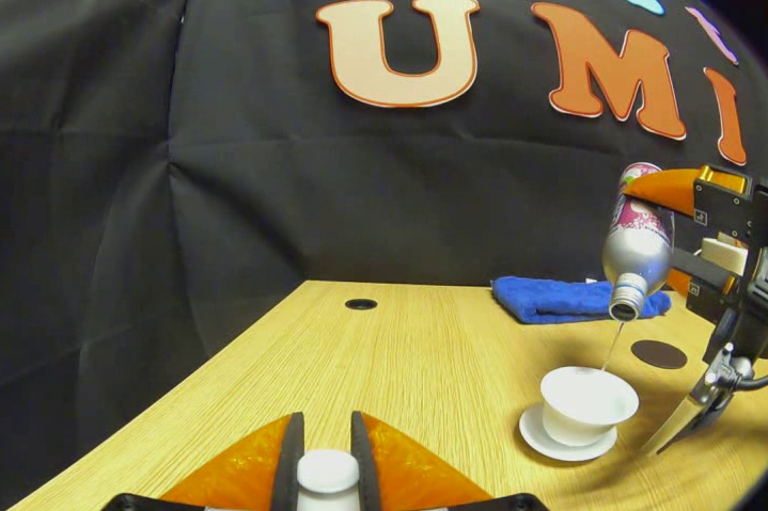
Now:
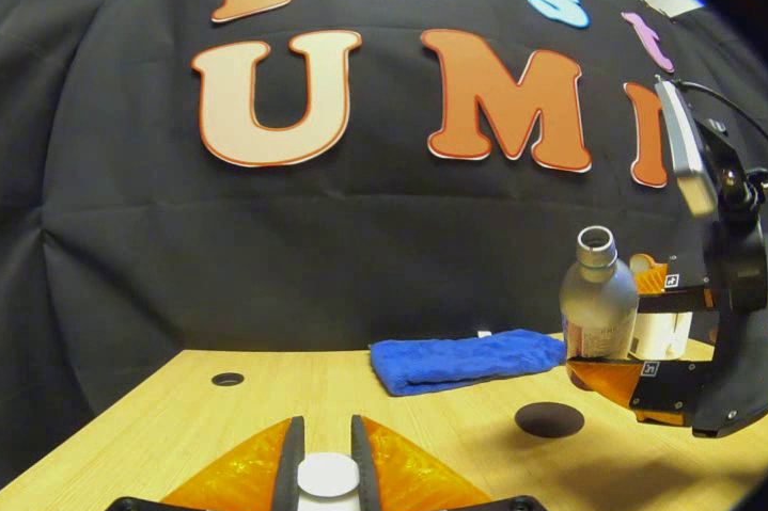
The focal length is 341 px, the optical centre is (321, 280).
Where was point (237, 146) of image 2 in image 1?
[371, 88]
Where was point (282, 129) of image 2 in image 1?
[415, 75]
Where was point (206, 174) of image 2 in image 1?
[339, 113]
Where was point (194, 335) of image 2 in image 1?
[324, 264]
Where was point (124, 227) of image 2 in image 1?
[258, 160]
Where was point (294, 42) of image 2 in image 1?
[416, 2]
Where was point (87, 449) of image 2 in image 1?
[233, 365]
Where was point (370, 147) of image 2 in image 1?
[496, 97]
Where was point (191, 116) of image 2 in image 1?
[321, 61]
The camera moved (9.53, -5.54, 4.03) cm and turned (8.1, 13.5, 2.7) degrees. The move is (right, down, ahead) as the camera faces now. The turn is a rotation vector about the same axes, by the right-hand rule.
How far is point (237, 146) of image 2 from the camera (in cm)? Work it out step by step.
Match in image 1: (371, 88)
Lens distortion: too large to triangulate
Depth by eye ≈ 55.9 cm
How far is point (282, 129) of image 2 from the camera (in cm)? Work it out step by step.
Match in image 1: (415, 75)
Lens distortion: too large to triangulate
Depth by eye ≈ 55.3 cm
